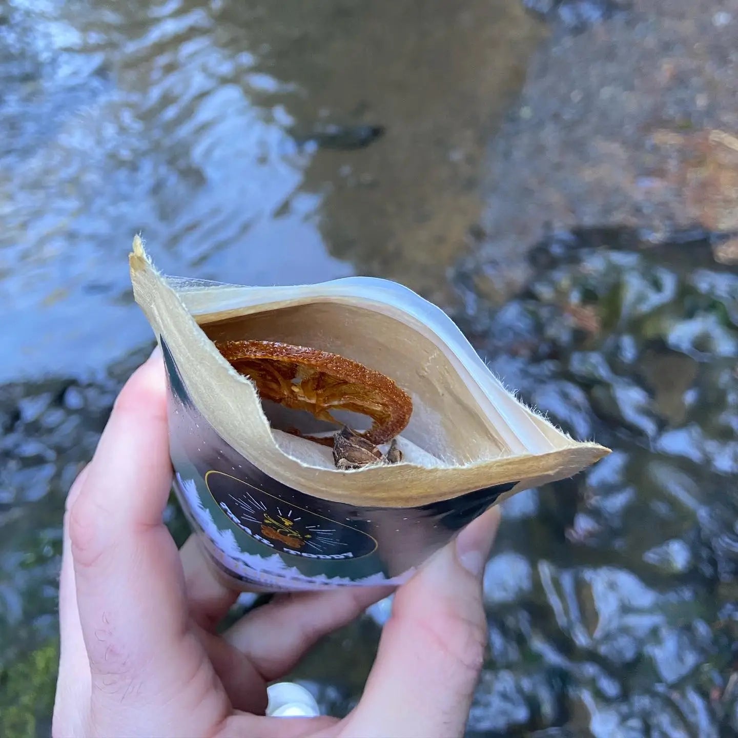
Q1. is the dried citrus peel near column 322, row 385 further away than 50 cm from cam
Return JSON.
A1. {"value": false}

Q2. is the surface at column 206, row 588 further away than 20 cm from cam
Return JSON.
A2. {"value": true}

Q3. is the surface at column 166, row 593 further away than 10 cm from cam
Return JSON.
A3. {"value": true}

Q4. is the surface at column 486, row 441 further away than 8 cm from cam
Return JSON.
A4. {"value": true}

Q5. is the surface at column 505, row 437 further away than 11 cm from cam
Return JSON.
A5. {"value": true}

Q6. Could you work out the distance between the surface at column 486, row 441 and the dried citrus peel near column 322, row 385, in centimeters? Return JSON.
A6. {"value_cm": 3.6}

